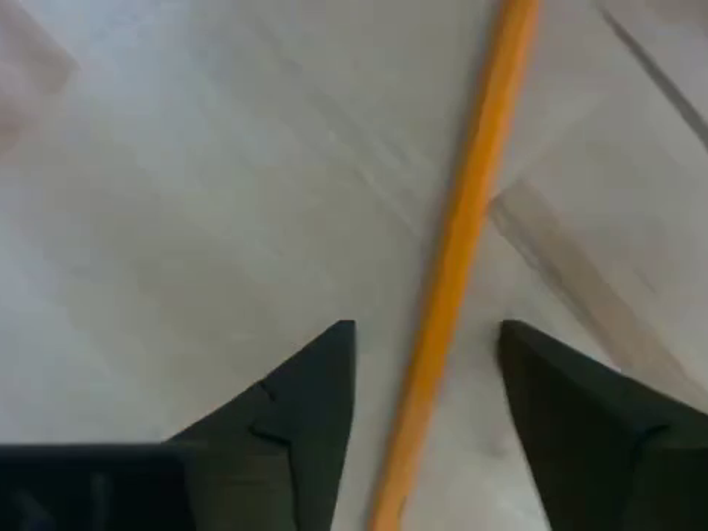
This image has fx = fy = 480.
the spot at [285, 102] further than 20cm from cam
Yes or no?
no
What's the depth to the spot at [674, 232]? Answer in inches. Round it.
4in
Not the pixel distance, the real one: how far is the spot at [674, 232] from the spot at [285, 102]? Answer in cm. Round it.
9cm
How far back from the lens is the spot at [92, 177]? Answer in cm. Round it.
11cm
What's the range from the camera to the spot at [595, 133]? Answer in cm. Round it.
9cm
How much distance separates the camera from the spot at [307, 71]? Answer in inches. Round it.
4in
